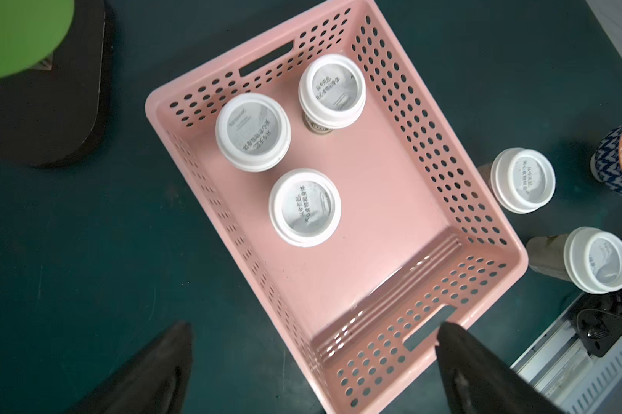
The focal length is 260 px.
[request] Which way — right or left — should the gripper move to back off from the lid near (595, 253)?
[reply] left
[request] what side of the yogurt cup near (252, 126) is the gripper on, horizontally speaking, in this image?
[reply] right
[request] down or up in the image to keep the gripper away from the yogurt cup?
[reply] down
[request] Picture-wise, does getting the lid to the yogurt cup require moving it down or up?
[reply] up
